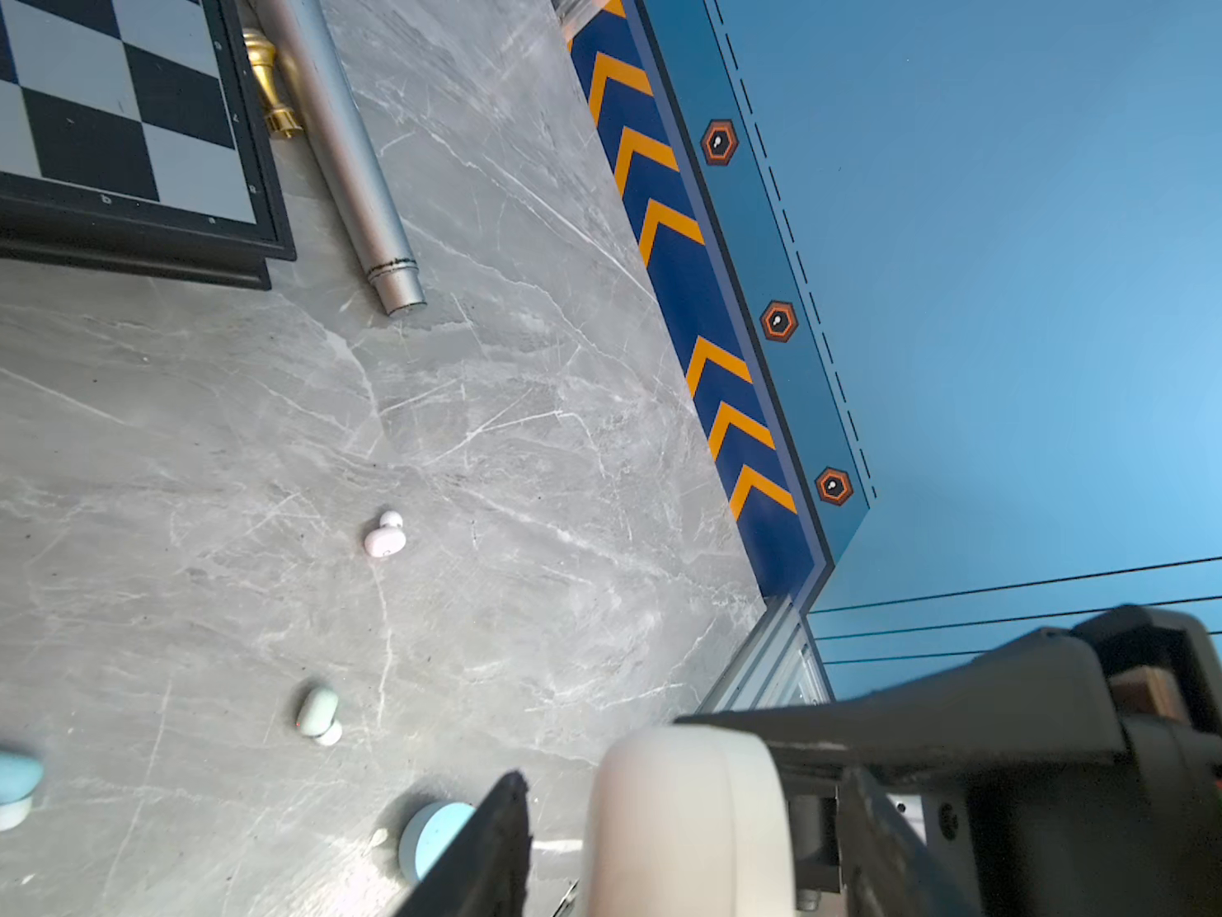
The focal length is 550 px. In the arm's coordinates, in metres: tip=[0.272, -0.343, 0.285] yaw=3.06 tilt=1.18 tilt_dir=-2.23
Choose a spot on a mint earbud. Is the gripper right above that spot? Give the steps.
Mint earbud: pixel (317, 712)
Spot straight below the gripper: (173, 776)
Error right in the picture ≈ 0.045 m
Error up in the picture ≈ 0.026 m
Picture right, in the arm's axes = (cos(yaw), sin(yaw)) = (cos(3.06), sin(3.06)) = (-0.997, 0.082)
Picture up, in the arm's axes = (-sin(yaw), cos(yaw)) = (-0.082, -0.997)
Move = error right × picture right + error up × picture up = 0.045 × (-0.997, 0.082) + 0.026 × (-0.082, -0.997) = (-0.047, -0.022) m
New position = tip + move = (0.272, -0.343) + (-0.047, -0.022) = (0.225, -0.365) m
Length of the move = √((-0.047)² + (-0.022)²) = 0.052 m
Lined up (within 0.02 m)? 0.052 ≥ 0.02, so no
